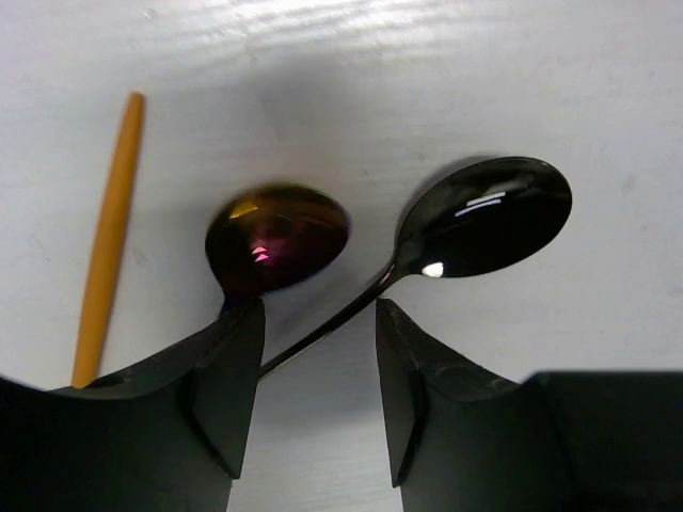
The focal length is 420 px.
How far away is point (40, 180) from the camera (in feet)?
0.42

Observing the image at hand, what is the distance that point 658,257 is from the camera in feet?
0.51

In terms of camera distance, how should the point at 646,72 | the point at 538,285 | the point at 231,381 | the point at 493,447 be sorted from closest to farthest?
the point at 493,447
the point at 231,381
the point at 646,72
the point at 538,285

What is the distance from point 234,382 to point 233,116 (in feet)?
0.25

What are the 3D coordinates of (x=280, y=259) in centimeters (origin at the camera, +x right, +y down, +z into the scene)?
(-1.6, 0.0, 12.9)

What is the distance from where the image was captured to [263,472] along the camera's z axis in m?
0.19

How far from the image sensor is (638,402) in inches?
1.26

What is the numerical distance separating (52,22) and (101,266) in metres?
0.07

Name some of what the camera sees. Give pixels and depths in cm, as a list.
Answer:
- dark pink-tinted spoon (275,237): 12.6 cm
- glossy dark spoon (486,219): 12.9 cm

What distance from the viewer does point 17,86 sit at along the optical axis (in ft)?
0.38

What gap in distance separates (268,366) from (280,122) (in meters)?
0.09

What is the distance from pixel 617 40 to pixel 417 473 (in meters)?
0.13

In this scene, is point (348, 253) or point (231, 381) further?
point (348, 253)

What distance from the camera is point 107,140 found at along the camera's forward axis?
4.86 inches

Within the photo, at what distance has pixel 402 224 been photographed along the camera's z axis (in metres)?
0.14

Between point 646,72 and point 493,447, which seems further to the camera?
point 646,72

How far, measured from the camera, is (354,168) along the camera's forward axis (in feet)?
0.43

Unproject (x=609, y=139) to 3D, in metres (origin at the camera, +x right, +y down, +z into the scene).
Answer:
(0.090, -0.039, 0.134)
